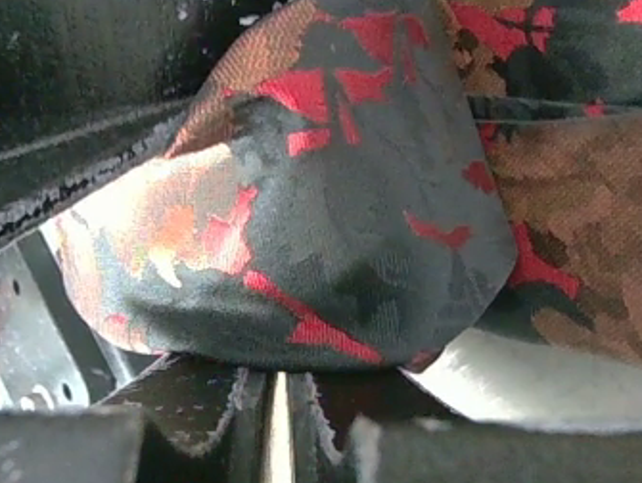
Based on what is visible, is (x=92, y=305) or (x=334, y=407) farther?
(x=92, y=305)

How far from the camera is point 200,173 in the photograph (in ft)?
0.282

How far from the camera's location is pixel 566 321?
103 millimetres

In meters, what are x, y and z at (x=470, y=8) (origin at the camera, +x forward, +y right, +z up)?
(0.104, 0.021, 0.033)

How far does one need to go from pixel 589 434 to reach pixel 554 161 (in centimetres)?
6.8

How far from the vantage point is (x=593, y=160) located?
94 millimetres

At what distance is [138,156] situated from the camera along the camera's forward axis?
78 mm

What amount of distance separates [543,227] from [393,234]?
2.6cm

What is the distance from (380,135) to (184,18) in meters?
0.026

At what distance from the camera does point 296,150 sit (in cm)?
8.1

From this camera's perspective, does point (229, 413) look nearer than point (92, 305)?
Yes

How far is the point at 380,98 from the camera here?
86 millimetres

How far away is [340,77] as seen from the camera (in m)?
0.083

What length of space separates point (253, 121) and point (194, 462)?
0.048 meters

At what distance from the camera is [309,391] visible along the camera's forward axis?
83 millimetres

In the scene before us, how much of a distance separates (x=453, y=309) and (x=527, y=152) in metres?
0.025

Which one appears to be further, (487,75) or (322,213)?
(487,75)

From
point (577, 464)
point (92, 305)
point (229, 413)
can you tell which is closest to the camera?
point (577, 464)

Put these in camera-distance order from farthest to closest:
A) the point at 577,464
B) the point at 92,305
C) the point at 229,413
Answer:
the point at 92,305 → the point at 229,413 → the point at 577,464

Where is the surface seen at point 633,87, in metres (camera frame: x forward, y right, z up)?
(0.093, 0.039, 0.019)

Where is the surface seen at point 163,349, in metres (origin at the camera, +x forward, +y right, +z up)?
(0.096, -0.020, -0.014)

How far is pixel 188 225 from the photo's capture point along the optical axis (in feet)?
0.292

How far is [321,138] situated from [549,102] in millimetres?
38
